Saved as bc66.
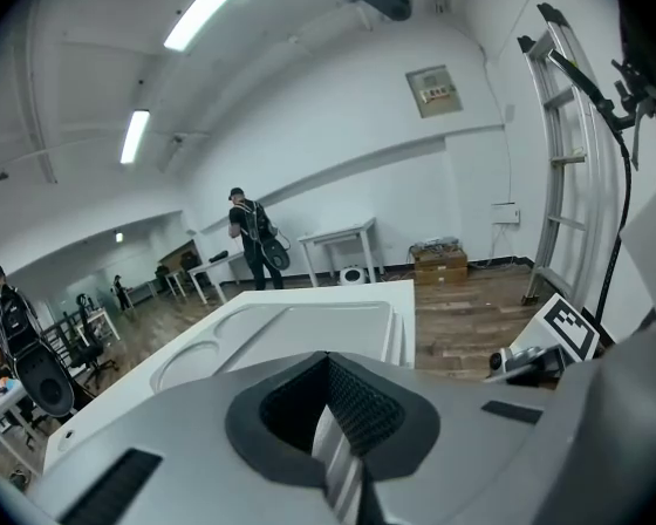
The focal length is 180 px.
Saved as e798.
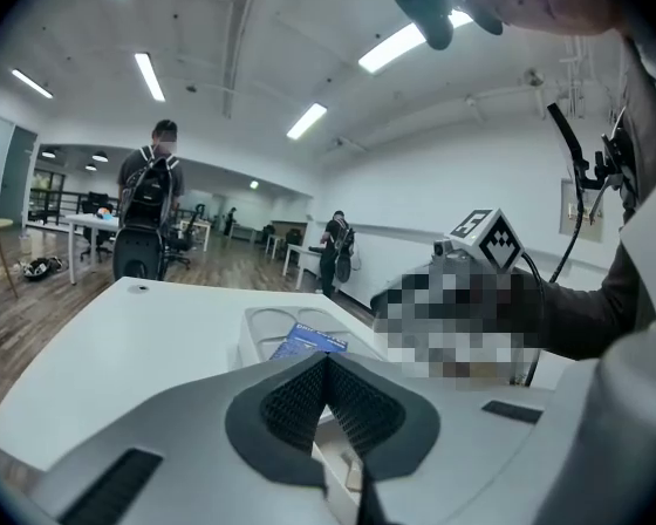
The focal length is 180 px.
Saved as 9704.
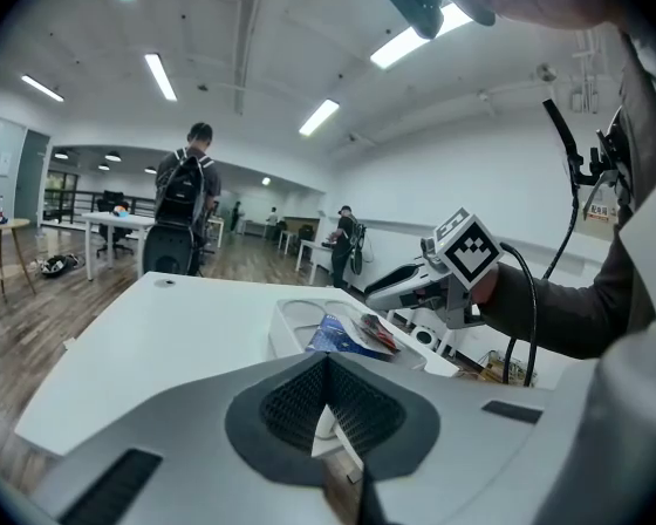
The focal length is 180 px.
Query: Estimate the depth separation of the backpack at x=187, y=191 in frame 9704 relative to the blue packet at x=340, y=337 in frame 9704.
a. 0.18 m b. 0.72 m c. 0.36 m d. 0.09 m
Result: b
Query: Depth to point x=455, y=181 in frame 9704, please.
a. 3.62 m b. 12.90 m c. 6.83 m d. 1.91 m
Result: d
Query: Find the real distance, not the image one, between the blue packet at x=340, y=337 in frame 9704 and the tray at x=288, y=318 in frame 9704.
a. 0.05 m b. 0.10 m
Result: b
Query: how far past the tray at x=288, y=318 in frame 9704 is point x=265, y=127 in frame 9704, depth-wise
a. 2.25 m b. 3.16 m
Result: b
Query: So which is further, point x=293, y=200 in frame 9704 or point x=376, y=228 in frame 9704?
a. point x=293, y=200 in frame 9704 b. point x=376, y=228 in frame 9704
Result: a
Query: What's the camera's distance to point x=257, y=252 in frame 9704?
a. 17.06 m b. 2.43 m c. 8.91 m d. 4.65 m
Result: d
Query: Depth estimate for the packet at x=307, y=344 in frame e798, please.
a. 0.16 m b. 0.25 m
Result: b
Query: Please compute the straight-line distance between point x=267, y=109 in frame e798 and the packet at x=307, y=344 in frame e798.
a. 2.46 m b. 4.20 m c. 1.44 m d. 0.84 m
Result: b
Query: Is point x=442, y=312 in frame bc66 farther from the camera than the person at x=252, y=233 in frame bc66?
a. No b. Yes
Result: a
